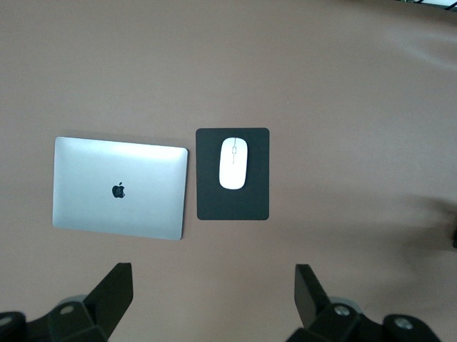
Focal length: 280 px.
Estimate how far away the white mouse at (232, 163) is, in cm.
62.0
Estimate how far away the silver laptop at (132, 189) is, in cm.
65.1
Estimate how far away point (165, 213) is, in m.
0.631
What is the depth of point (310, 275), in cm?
13.6
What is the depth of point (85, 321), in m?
0.105
